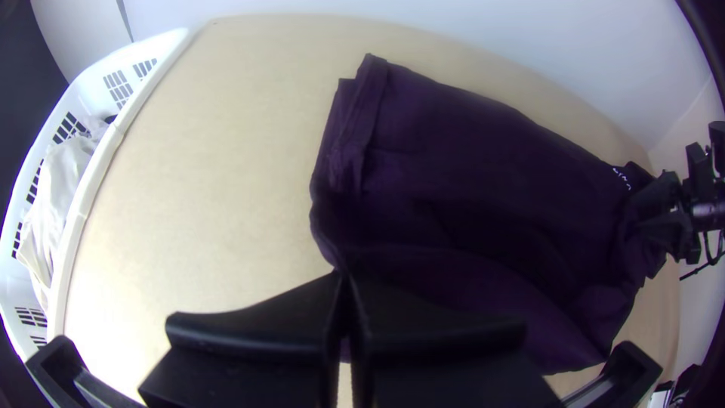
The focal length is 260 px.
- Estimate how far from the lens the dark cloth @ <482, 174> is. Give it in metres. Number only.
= 0.200
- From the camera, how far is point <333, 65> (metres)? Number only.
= 0.267
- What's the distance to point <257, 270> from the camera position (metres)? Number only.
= 0.170
